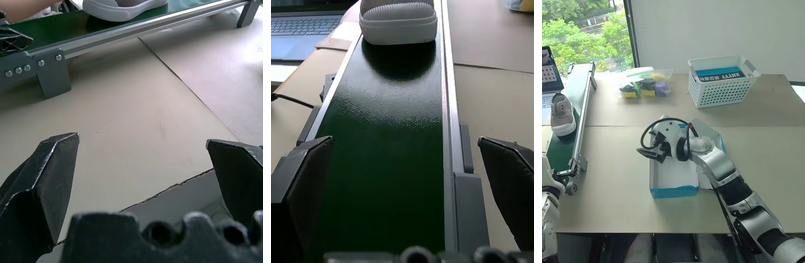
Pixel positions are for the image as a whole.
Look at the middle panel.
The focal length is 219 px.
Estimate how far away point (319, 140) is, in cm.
9.3
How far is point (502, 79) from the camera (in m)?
0.262
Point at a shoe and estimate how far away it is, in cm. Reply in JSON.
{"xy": [397, 19], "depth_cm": 20.1}
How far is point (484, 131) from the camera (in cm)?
21.1
